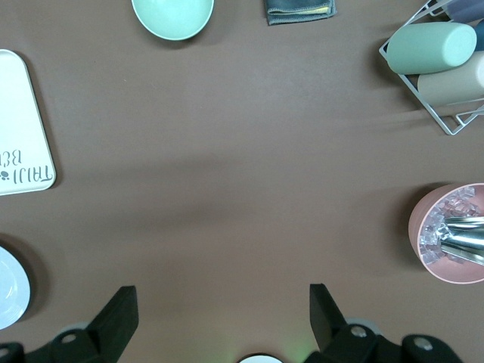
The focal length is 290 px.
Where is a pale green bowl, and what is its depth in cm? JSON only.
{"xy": [172, 19], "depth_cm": 51.7}
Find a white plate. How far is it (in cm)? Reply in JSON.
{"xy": [13, 281], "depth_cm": 61.5}
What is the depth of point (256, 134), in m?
0.576
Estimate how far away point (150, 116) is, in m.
0.567
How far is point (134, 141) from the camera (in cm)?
57.7
